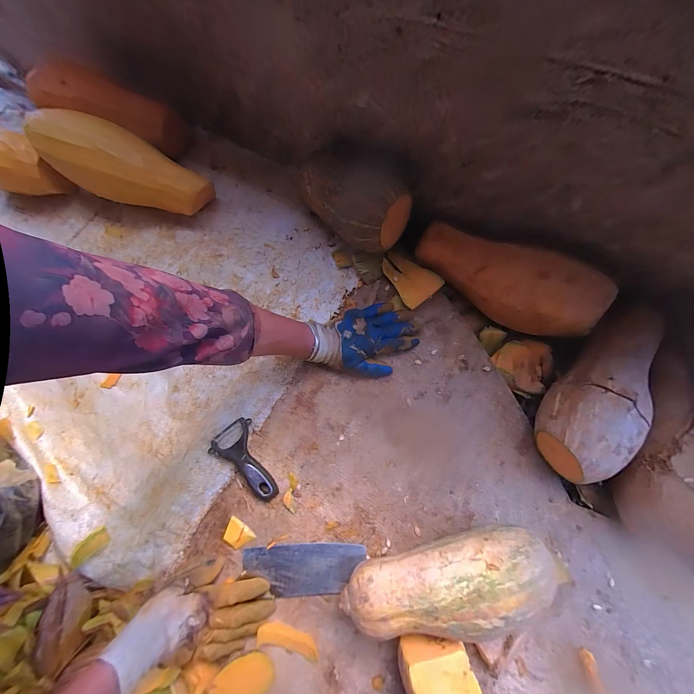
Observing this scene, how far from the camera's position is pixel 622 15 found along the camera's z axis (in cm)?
23.7

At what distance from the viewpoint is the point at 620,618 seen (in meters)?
0.39

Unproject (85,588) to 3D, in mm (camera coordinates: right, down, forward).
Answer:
(-370, 342, 416)

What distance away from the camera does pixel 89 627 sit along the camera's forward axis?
412mm

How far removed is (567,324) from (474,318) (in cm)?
13.1

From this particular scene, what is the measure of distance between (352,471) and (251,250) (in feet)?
1.37

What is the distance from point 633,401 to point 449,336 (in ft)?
0.79

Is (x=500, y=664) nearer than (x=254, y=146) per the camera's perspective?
Yes

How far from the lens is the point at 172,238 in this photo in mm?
546

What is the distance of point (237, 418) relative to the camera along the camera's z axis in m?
0.47

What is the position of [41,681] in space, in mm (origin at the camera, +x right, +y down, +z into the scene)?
(-405, 444, 390)

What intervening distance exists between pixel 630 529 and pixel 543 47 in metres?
0.58

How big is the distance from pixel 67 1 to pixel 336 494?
91.9 centimetres

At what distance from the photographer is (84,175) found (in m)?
0.49

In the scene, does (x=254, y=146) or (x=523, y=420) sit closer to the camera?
(x=523, y=420)

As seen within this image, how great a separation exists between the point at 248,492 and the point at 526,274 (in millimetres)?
528

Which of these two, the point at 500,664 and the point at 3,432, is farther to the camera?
the point at 3,432

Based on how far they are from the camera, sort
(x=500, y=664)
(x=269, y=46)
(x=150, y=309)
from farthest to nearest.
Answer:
(x=269, y=46)
(x=500, y=664)
(x=150, y=309)

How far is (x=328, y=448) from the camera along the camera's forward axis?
45.1cm

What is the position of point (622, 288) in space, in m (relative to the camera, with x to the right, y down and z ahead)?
(0.436, -0.093, 0.465)

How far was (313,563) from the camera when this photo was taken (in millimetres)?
411

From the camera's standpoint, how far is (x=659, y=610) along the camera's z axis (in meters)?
0.39

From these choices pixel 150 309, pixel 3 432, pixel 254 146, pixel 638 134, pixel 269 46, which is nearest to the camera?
pixel 150 309
